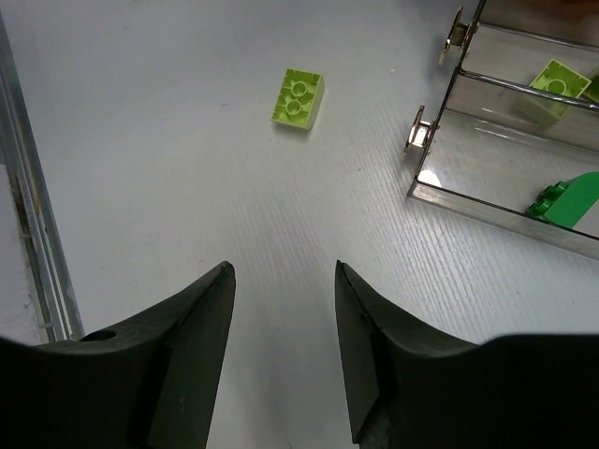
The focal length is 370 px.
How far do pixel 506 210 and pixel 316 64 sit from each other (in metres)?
0.20

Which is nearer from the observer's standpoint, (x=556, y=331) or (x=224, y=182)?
(x=556, y=331)

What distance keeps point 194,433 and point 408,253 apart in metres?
0.23

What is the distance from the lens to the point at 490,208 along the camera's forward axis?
23.9cm

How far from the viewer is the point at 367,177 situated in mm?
307

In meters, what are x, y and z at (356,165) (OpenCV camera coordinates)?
(0.048, -0.055, 0.310)

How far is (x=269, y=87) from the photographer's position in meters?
0.33

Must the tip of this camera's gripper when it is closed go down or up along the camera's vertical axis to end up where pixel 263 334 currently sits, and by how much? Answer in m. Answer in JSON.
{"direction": "down", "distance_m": 0.072}

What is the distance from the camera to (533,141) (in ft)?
0.93

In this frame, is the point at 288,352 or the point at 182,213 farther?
the point at 182,213

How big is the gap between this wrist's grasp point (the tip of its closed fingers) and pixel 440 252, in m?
0.18

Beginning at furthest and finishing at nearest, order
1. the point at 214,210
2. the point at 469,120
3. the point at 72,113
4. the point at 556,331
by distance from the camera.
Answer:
the point at 72,113
the point at 214,210
the point at 469,120
the point at 556,331

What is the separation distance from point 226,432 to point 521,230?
0.29m

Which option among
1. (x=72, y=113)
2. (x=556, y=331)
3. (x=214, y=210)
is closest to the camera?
(x=556, y=331)

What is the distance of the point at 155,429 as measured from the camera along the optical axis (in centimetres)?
7.2

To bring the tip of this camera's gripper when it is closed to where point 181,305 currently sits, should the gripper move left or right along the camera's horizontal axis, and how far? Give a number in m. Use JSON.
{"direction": "left", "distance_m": 0.025}

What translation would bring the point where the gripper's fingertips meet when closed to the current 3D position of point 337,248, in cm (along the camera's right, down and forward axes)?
(3.8, -0.1, 15.7)

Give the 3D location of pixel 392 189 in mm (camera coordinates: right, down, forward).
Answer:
(76, -33, 302)

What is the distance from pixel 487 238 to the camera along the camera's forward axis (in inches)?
11.20

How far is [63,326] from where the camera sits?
35.2 cm

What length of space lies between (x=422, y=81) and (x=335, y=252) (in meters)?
0.16

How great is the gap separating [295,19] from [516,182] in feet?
0.79

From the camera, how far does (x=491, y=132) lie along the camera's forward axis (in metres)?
0.29

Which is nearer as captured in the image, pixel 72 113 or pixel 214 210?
pixel 214 210

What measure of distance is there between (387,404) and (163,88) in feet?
1.20

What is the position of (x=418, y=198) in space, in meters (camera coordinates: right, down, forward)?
(0.097, -0.025, 0.298)

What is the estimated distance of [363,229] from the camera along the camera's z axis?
0.30 meters
